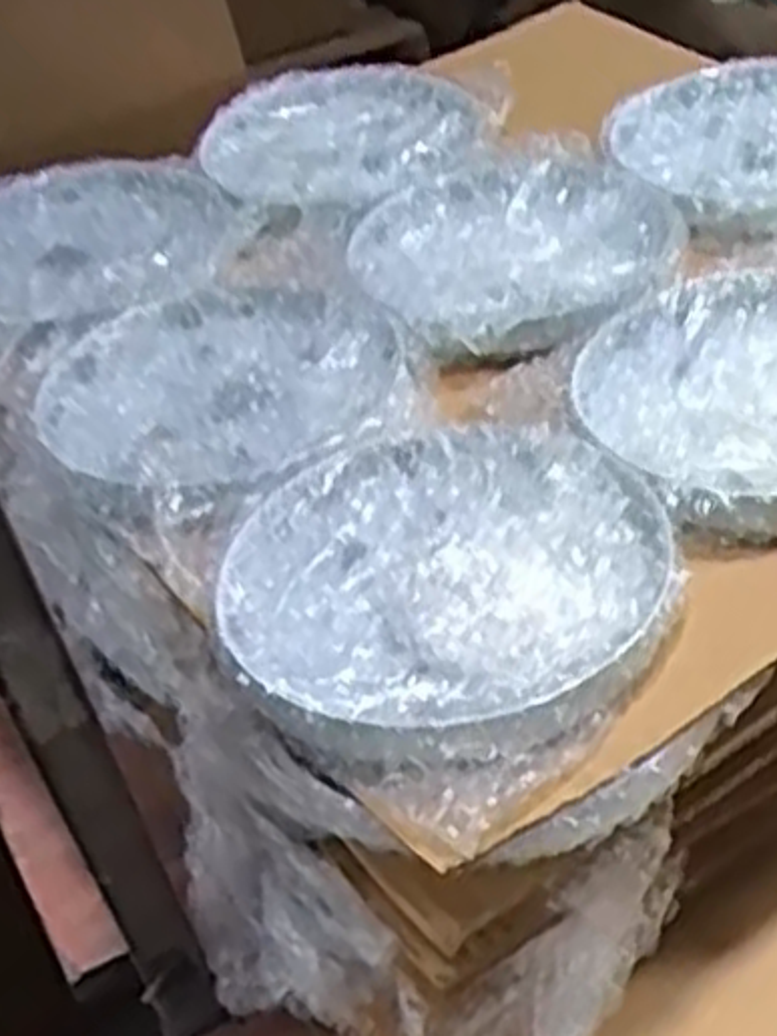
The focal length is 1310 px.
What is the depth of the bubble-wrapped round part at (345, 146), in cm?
61.4
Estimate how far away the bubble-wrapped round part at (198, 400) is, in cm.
49.3
